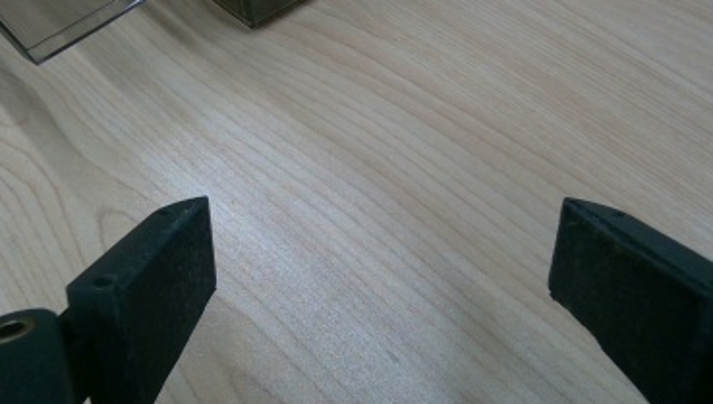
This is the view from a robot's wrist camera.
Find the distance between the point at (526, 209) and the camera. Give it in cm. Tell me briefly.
14.5 cm from the camera.
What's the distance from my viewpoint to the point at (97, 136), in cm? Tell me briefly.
14.7 cm from the camera.
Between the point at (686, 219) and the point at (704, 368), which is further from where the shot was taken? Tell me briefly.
The point at (686, 219).
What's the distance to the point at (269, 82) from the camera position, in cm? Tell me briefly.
Close to 16.6 cm.
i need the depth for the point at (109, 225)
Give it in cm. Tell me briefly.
It's about 13.1 cm away.
